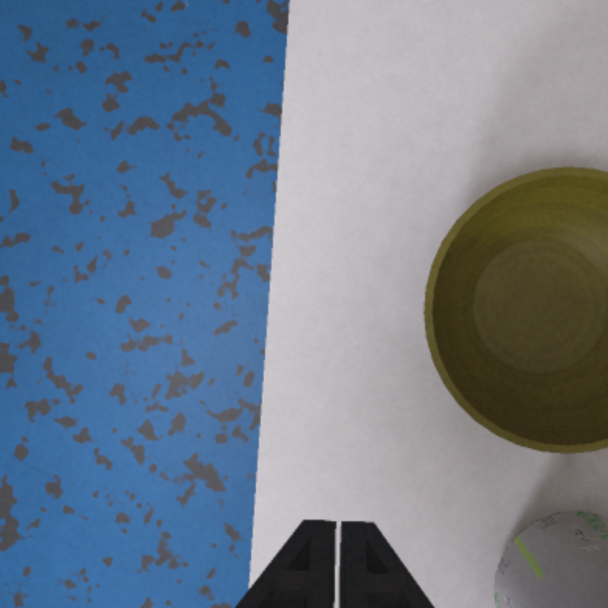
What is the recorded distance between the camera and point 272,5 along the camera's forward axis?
0.31 metres

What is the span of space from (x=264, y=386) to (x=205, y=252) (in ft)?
0.20

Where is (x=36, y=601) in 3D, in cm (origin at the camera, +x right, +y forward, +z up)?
(-11.3, 32.8, -12.5)

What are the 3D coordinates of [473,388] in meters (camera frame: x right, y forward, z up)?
(0.065, 0.294, -0.032)

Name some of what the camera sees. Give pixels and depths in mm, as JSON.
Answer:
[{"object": "bowl", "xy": [568, 310], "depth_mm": 309}]

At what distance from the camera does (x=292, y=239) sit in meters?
0.32

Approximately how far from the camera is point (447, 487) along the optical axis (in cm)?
31.9

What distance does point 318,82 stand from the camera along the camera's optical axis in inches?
12.34

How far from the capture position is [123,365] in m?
0.32

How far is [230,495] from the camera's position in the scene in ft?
1.06

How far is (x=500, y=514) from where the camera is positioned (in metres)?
0.32

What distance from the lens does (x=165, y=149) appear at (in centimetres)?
31.7
